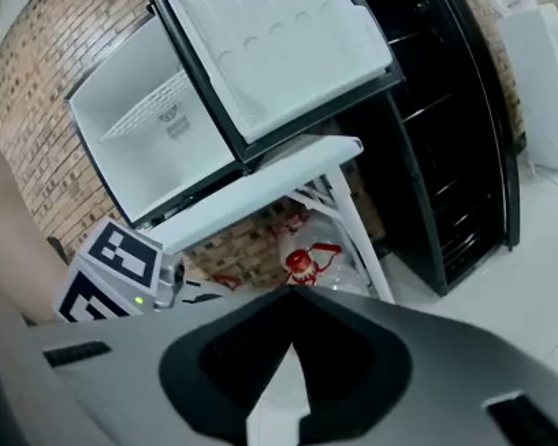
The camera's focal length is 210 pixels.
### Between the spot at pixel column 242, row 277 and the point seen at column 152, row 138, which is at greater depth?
the spot at pixel column 242, row 277

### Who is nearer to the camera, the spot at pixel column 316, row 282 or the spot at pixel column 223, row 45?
the spot at pixel column 223, row 45

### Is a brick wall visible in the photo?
Yes, it is.

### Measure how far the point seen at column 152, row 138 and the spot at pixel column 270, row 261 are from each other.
73.0cm

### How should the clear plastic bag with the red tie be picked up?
Grasp it gently near the red tie.

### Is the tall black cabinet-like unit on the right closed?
No, it is open.

